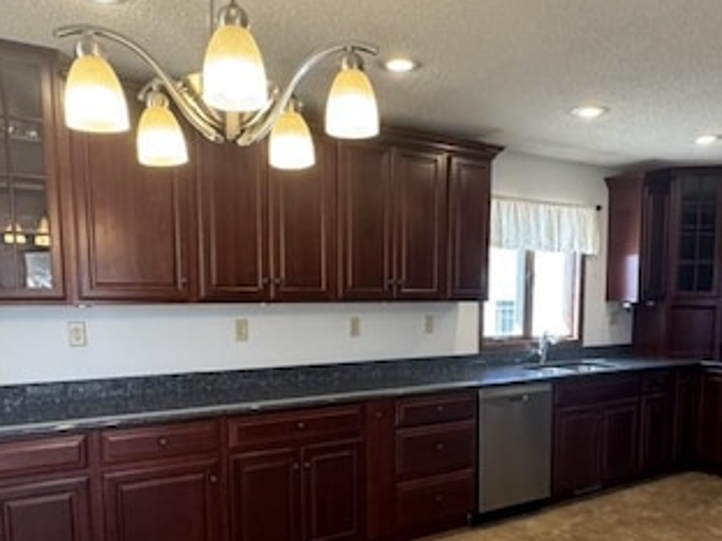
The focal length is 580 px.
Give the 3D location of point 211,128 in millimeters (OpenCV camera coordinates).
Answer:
(-419, -395, 1607)

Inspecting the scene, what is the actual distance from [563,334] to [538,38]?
3122 mm

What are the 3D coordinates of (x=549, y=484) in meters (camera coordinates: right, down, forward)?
(1.24, 1.42, 3.89)

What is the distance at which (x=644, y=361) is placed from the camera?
471cm

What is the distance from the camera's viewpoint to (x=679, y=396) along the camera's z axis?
4646mm

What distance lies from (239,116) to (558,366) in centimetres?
361

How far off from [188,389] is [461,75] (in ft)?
6.99

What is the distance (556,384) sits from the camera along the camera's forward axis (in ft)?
12.8

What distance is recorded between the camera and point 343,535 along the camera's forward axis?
307 cm

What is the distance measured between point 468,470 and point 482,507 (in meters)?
0.27

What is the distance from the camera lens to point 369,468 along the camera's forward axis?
10.3 feet

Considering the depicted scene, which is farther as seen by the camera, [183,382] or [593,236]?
[593,236]

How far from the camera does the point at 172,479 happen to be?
2.59 m

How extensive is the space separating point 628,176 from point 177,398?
4.03m

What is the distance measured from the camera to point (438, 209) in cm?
369

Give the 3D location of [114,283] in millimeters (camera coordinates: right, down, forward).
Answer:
(-1160, 62, 2678)

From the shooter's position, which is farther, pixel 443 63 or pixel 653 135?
pixel 653 135

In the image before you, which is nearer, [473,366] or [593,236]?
[473,366]

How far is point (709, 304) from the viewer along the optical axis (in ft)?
16.0

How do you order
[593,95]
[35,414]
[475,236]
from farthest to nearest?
[475,236], [593,95], [35,414]

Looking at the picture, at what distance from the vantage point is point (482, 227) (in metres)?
3.89

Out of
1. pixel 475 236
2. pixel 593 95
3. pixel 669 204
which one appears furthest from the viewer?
pixel 669 204

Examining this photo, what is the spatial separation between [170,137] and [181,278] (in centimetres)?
128
